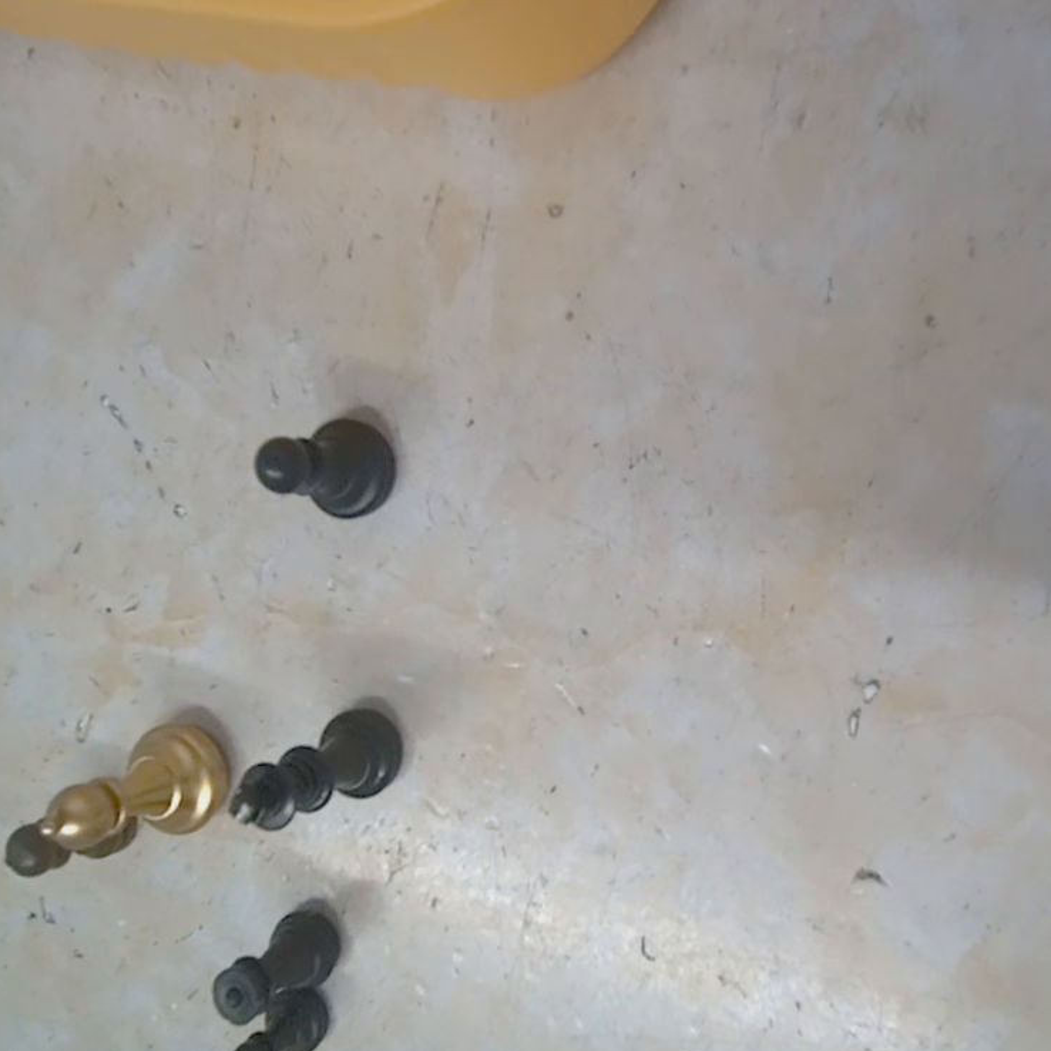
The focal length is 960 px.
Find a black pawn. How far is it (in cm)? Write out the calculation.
Location: (332, 467)
Edge pixels: (270, 490), (392, 454)
Span in pixels = sqrt((392 - 270)**2 + (490 - 454)**2) = 127 px
True span ~ 2.8 cm
Depth = focal length * true span / span in pixels = 960 * 2.8 / 127 = 21.2 cm
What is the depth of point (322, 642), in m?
0.228
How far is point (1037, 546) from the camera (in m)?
0.187
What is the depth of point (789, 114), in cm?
19.1
